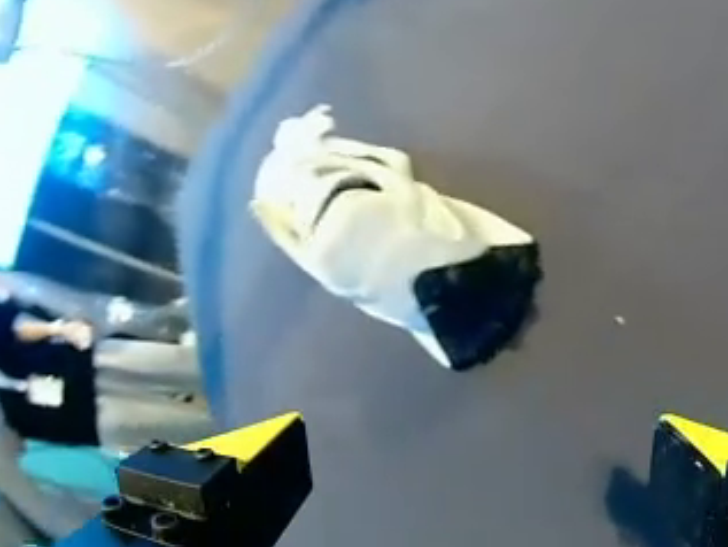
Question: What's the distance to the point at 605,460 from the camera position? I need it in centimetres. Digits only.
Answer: 19.9

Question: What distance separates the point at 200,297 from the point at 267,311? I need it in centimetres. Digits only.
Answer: 24.1

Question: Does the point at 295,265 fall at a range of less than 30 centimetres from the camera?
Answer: no

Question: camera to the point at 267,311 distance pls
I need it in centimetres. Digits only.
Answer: 50.9

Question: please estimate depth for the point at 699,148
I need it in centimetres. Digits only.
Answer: 19.8

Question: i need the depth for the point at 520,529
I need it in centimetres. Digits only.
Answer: 22.3

